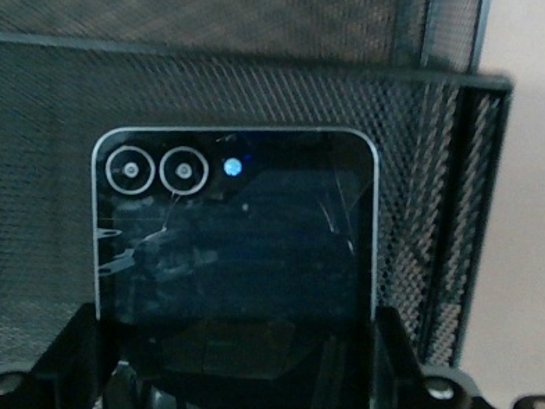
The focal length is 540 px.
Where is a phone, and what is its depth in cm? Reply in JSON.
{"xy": [237, 246], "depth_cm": 14.3}
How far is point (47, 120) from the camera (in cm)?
31.2
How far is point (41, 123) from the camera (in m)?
0.312
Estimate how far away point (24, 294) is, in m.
0.337
